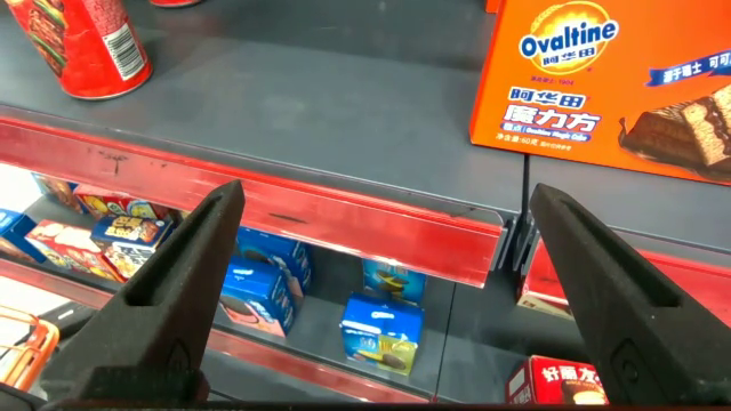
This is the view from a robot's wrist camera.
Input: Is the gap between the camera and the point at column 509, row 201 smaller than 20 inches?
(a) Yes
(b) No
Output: (a) Yes
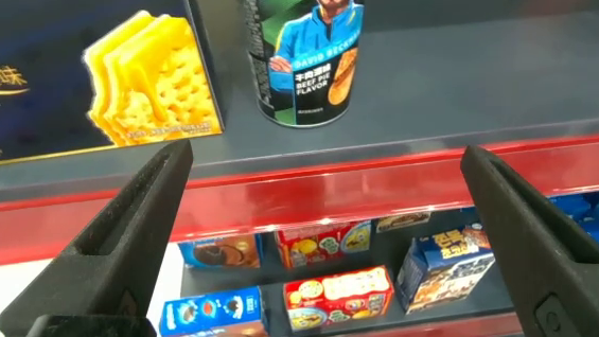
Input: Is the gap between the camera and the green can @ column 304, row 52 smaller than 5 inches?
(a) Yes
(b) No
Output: (b) No
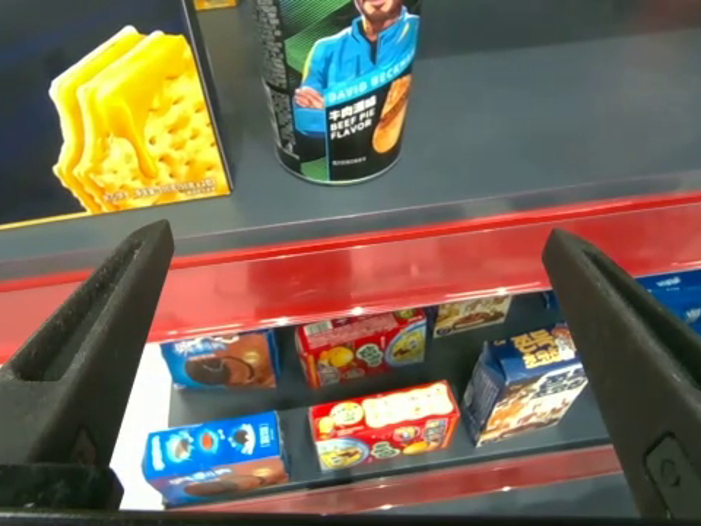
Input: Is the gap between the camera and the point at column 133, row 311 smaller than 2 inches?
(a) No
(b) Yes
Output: (a) No
